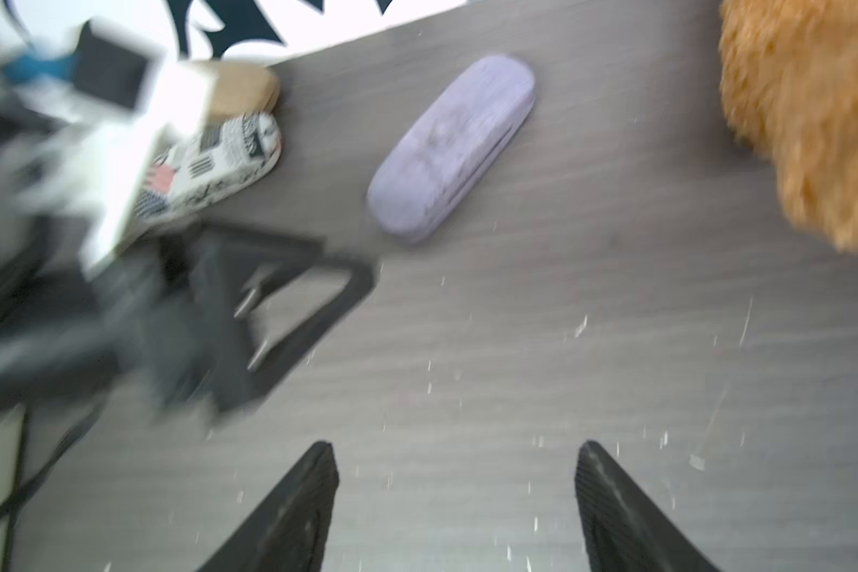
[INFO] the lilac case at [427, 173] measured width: 2.6 inches.
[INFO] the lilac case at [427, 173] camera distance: 11.2 inches.
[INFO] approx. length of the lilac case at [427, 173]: 6.8 inches.
